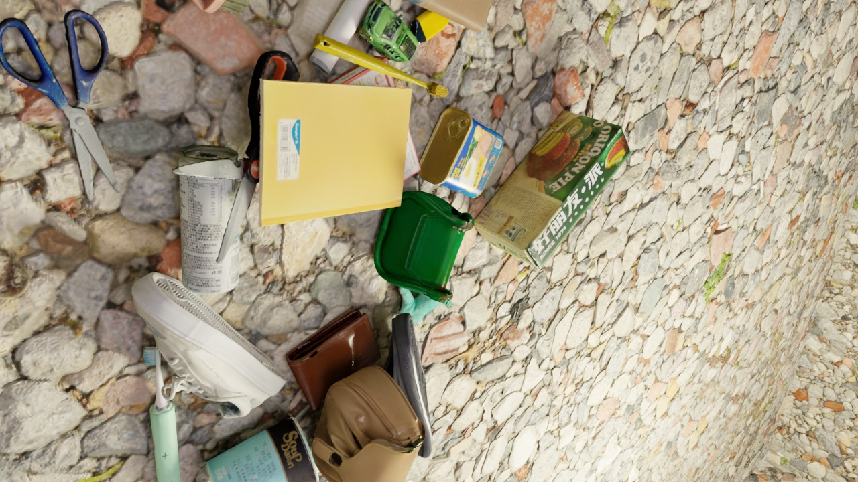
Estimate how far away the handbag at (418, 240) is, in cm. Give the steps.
Edges: (436, 195), (407, 289)
Physical size across the view ≈ 12.7 cm
Size in the image = √((436 − 407)² + (289 − 195)²) = 98 px
Focal length ≈ 620 px
Distance from the camera = focal length × physical size / size in the image = 620 × 12.7 / 98 = 80.3 cm
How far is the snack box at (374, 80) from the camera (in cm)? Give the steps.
Edges: (345, 72), (419, 171)
Physical size across the view ≈ 14.9 cm
Size in the image = √((419 − 345)² + (171 − 72)²) = 124 px
Distance from the camera = focal length × physical size / size in the image = 620 × 14.9 / 124 = 74.5 cm
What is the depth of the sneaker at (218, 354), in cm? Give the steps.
Edges: (132, 286), (264, 402)
Physical size across the view ≈ 19.1 cm
Size in the image = √((264 − 132)² + (402 − 286)²) = 176 px
Distance from the camera = focal length × physical size / size in the image = 620 × 19.1 / 176 = 67.3 cm
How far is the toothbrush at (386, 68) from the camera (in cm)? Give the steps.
Edges: (314, 39), (448, 93)
Physical size across the view ≈ 16.1 cm
Size in the image = √((448 − 314)² + (93 − 39)²) = 144 px
Distance from the camera = focal length × physical size / size in the image = 620 × 16.1 / 144 = 69.3 cm
